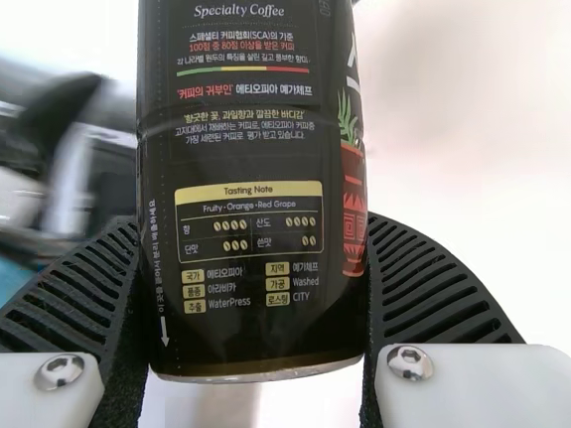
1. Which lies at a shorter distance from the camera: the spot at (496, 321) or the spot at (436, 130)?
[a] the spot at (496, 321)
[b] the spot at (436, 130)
a
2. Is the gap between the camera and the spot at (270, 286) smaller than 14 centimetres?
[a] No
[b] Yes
b
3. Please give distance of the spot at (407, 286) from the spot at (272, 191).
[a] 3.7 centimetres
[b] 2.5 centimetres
a
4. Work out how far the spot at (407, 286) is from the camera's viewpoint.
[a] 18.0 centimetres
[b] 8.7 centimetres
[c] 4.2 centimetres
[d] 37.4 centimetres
b
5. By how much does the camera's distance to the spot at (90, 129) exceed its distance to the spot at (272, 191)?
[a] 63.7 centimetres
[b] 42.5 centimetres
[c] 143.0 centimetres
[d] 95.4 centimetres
d
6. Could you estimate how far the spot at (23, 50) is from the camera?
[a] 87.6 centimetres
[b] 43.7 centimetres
a
